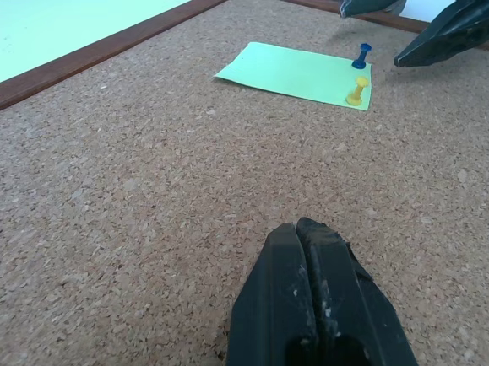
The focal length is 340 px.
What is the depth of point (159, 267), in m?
0.10
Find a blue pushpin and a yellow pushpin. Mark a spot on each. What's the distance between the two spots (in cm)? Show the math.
Blue pushpin: at (359, 63), depth: about 18.4 cm
Yellow pushpin: at (353, 99), depth: about 16.0 cm
Offset across the image: about 2.9 cm
Depth offset = 18.4 - 16.0 = 2.4 cm
Straight-line distance = sqrt(offset across the image^2 + depth offset^2) = sqrt(2.9^2 + 2.4^2) = 3.8 cm
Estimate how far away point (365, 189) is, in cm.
12.3
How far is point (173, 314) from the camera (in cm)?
8.8
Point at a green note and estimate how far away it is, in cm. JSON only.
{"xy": [319, 78], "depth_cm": 17.6}
